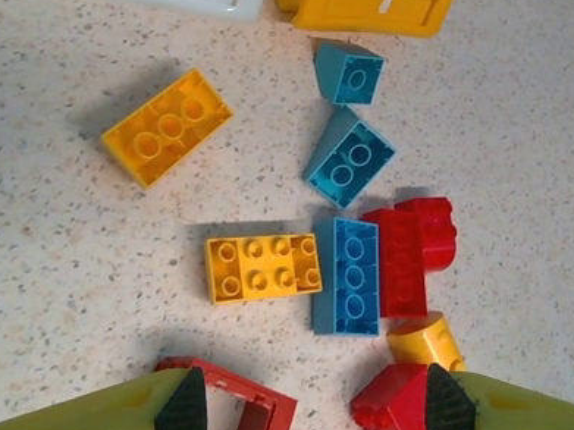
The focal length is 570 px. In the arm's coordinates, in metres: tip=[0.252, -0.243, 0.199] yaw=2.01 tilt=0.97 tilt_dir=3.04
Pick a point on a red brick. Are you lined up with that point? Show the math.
Red brick: at (395, 404)
Where the gripper would land, going straight down: (52, 384)
Offset right in the picture ≈ 0.164 m
Offset up in the picture ≈ -0.010 m
Picture right, in the arm's axes = (cos(yaw), sin(yaw)) = (cos(2.01), sin(2.01)) = (-0.425, 0.905)
Picture up, in the arm's axes = (-sin(yaw), cos(yaw)) = (-0.905, -0.425)
Move = offset right × picture right + offset up × picture up = 0.164 × (-0.425, 0.905) + (-0.010) × (-0.905, -0.425) = (-0.061, 0.153) m
Goal = tip + move = (0.252, -0.243) + (-0.061, 0.153) = (0.191, -0.090) m
Distance to move = √((-0.061)² + 0.153²) = 0.165 m
Lined up (within 0.02 m)? 0.165 ≥ 0.02, so no
